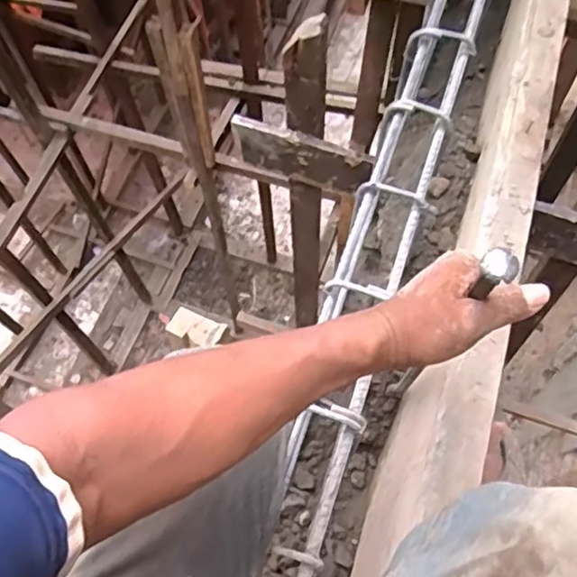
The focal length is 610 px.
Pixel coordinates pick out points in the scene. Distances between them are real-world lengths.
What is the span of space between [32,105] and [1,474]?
2.51m

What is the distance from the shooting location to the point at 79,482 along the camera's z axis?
0.31m

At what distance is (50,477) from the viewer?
283 millimetres

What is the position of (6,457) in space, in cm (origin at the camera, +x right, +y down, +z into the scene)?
(-12.8, 7.7, 27.9)

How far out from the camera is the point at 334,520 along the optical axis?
2.822 feet

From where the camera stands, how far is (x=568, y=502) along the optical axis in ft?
1.62

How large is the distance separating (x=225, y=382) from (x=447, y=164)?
0.60m

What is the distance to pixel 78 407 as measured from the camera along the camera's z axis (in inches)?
12.80

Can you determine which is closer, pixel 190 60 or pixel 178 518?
pixel 178 518

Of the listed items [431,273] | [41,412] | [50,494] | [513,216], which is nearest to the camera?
[50,494]

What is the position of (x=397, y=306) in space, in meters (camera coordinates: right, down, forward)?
(0.077, 0.013, 0.434)

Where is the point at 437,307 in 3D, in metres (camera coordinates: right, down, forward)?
(0.100, 0.013, 0.412)

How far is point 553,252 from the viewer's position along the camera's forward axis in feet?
3.93

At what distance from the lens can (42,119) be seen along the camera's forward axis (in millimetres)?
2537

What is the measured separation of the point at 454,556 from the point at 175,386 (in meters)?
0.27

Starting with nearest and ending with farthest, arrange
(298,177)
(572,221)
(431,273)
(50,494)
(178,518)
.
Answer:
(50,494)
(431,273)
(178,518)
(572,221)
(298,177)

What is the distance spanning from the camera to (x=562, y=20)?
792mm

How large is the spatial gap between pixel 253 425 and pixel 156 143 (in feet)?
7.83

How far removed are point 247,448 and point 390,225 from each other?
57.6 cm

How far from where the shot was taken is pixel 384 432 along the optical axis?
896mm

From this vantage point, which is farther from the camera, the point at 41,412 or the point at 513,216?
the point at 513,216

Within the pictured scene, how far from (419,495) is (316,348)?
23.5cm
